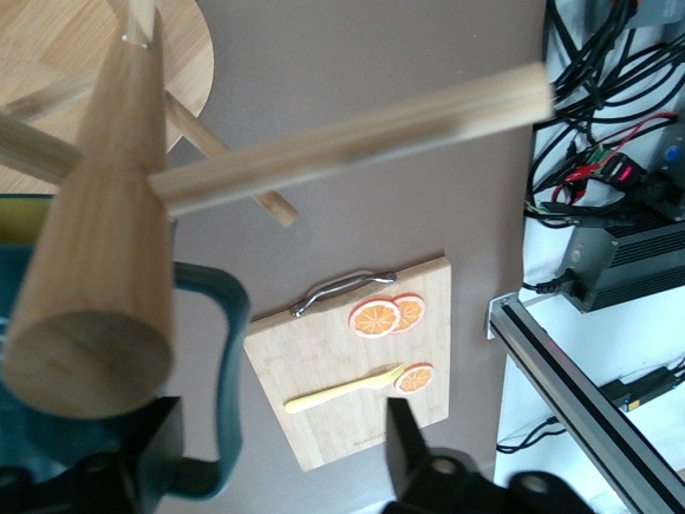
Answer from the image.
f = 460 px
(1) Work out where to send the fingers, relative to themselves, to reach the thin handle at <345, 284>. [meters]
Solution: Your fingertips get to the thin handle at <345, 284> if you move the hand 0.046 m to the right, 0.009 m up and 0.314 m forward.
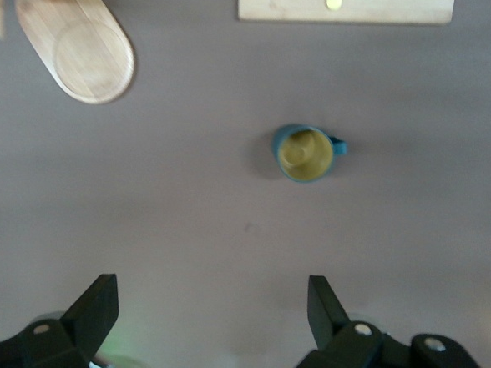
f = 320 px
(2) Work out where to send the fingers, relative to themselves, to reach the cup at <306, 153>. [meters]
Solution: Your fingertips get to the cup at <306, 153> if you move the hand 0.133 m to the right, 0.059 m up and 0.392 m forward.
